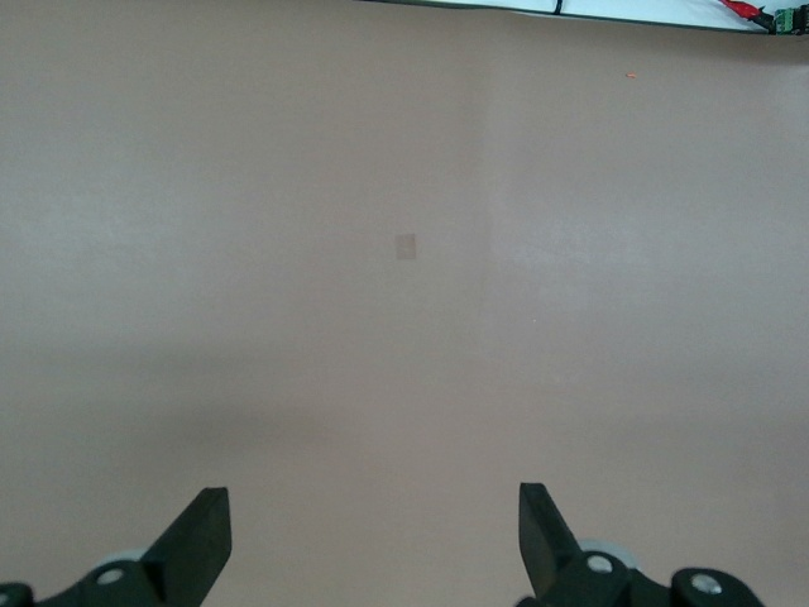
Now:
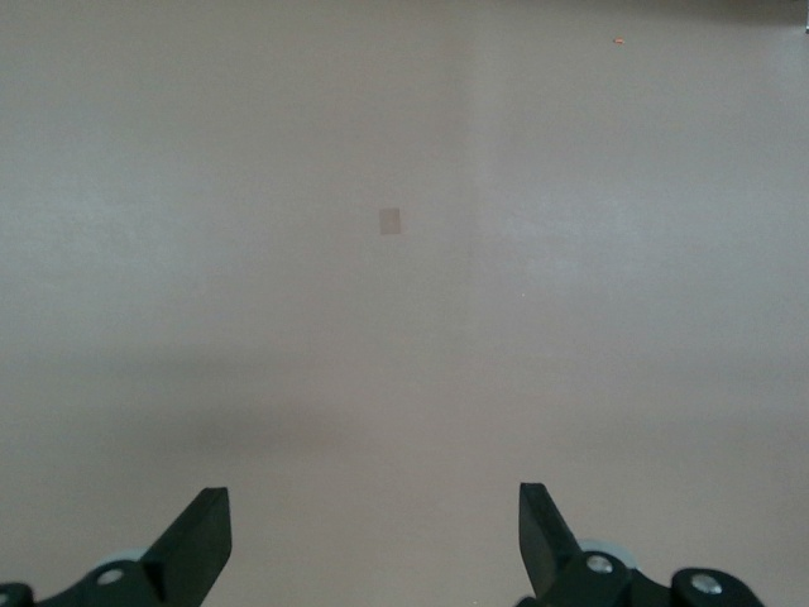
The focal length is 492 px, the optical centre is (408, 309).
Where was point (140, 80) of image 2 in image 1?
[163, 102]
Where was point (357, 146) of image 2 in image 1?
[374, 171]
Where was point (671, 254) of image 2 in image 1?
[679, 284]
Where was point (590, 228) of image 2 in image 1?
[601, 257]
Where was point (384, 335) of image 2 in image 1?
[397, 358]
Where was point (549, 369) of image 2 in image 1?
[557, 394]
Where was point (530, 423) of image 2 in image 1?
[538, 446]
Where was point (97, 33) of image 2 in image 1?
[122, 56]
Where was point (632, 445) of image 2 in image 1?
[637, 470]
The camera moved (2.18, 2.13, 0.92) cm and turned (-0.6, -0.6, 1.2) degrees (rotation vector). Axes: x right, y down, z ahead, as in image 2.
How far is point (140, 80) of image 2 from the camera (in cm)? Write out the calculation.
In image 1: (163, 102)
Lens distortion: small
With the camera's turn undone = (163, 102) rotated by (0.6, 0.6, -1.2) degrees = (164, 102)
Shift in x = 164 − 140 = 24 px
Pixels from centre = 164 − 408 = -244 px
Depth = (focal length × move right − pixels from centre × move ahead) ÷ shift = (492 × 2.18 − (-244) × 0.92) ÷ 24 = (1072.56 − (-224.48)) ÷ 24 = 1297.04 ÷ 24 = 54.0 cm
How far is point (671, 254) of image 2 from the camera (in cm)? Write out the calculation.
In image 1: (679, 284)
Lens distortion: small
With the camera's turn undone = (679, 284) rotated by (0.6, 0.6, -1.2) degrees = (685, 273)
Shift in y = 273 − 254 = 19 px
Pixels from centre = 273 − 309 = -36 px
Depth = (focal length × move down − pixels from centre × move ahead) ÷ shift = (492 × 2.13 − (-36) × 0.92) ÷ 19 = (1047.96 − (-33.12)) ÷ 19 = 1081.08 ÷ 19 = 56.9 cm
